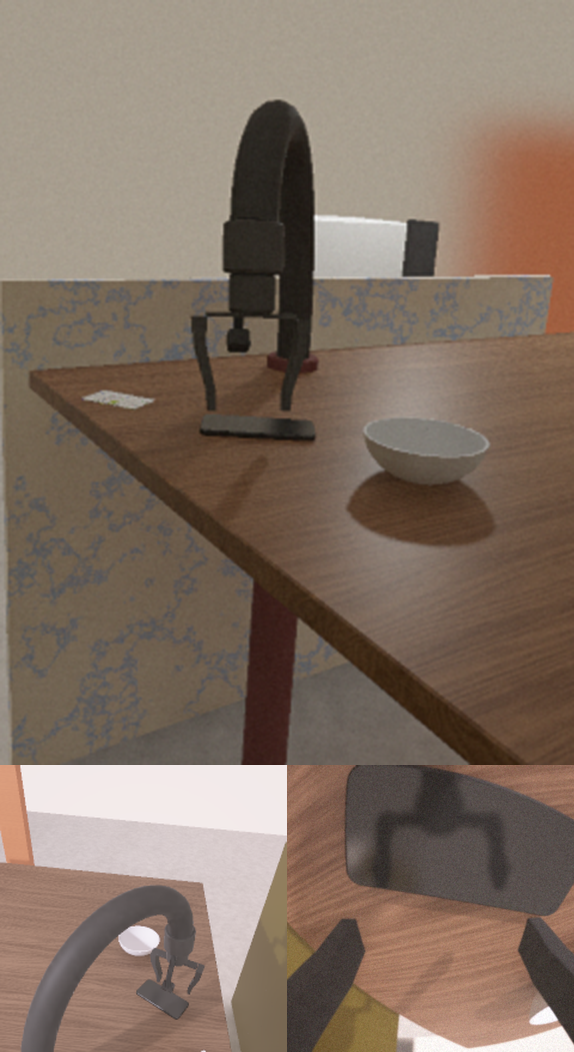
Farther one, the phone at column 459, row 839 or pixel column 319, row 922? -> pixel column 319, row 922
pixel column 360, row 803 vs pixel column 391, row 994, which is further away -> pixel column 391, row 994
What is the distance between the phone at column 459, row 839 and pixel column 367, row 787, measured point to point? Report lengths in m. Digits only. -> 0.051
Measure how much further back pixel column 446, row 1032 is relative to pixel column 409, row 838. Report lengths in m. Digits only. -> 0.269
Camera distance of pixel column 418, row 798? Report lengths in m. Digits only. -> 0.074
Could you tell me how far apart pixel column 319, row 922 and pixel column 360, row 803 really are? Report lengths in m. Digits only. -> 0.107
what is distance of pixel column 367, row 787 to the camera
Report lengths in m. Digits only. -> 0.070
